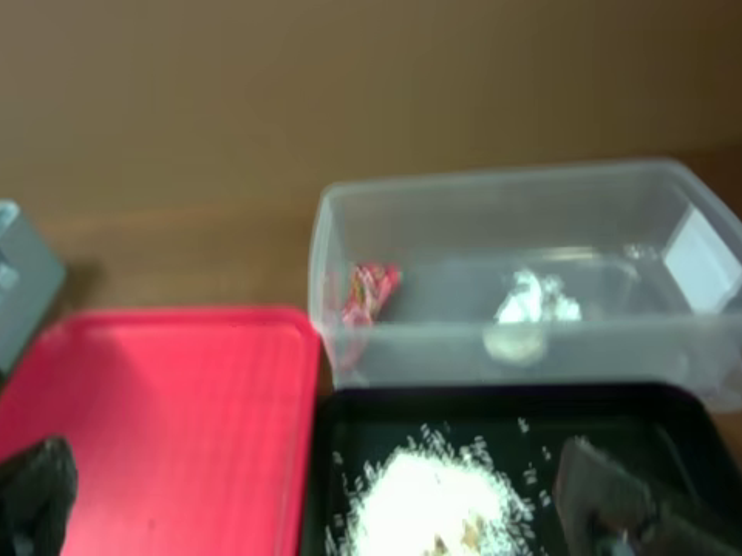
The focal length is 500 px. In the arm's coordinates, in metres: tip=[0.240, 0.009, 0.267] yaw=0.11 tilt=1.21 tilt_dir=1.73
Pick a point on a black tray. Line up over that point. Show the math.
Black tray: at (645, 422)
Where the gripper would land: below the image
Error right in the image ≈ 0.208 m
Error up in the image ≈ 0.140 m
Image right, in the arm's axes = (cos(yaw), sin(yaw)) = (cos(0.11), sin(0.11)) = (0.994, 0.110)
Image up, in the arm's axes = (-sin(yaw), cos(yaw)) = (-0.110, 0.994)
Move = error right · image right + error up · image up = 0.208 · (0.994, 0.110) + 0.140 · (-0.110, 0.994) = (0.191, 0.162) m
Goal = tip + move = (0.240, 0.009) + (0.191, 0.162) = (0.431, 0.171) m
Distance to move = √(0.191² + 0.162²) = 0.250 m
Lined up before moving (within 0.02 m)? 0.250 ≥ 0.02, so no
